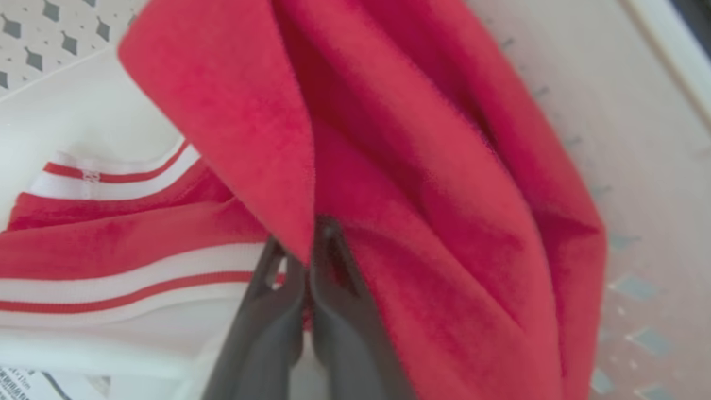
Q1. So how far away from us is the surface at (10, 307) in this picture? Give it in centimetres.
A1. 12.4 centimetres

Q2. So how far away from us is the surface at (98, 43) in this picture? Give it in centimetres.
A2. 15.5 centimetres

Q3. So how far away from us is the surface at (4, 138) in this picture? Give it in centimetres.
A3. 15.9 centimetres

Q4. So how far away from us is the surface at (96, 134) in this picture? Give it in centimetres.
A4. 16.7 centimetres

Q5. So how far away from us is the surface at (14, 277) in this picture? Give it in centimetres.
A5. 12.7 centimetres

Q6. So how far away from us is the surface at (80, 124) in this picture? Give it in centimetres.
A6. 16.6 centimetres

